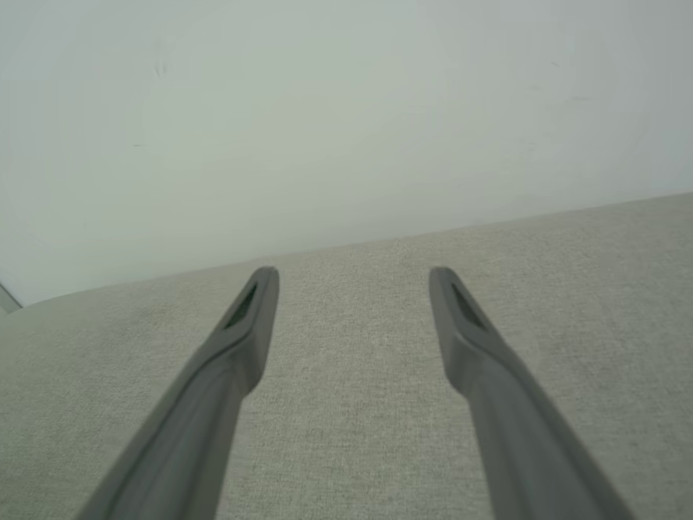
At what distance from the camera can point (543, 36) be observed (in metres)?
0.451

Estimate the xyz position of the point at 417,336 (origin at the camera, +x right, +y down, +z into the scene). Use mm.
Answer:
(54, 58, 291)

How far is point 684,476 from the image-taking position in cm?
17.4

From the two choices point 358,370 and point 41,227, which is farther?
point 41,227

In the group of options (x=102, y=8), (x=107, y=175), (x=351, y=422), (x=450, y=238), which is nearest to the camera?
(x=351, y=422)

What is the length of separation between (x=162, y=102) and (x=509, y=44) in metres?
0.491

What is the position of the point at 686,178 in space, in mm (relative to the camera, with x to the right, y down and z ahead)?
(481, -115, 515)

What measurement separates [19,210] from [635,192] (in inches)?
42.29

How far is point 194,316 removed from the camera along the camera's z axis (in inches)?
16.08

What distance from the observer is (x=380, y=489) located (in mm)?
208

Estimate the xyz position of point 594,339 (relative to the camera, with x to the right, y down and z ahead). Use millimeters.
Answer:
(165, 53, 248)

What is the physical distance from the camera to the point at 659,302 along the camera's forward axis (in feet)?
0.853

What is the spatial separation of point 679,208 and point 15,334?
815 mm

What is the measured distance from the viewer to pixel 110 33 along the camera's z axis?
1.707ft

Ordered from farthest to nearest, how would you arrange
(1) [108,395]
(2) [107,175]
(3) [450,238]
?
(2) [107,175], (3) [450,238], (1) [108,395]

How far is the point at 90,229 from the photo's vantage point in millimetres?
722

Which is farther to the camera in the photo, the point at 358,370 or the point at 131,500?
the point at 358,370

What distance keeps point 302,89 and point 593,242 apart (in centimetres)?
40.7

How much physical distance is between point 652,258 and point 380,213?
14.85 inches

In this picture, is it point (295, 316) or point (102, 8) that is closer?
point (295, 316)

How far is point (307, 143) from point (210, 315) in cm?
30.0

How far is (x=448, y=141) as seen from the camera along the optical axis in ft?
1.760

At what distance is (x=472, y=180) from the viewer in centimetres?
56.3
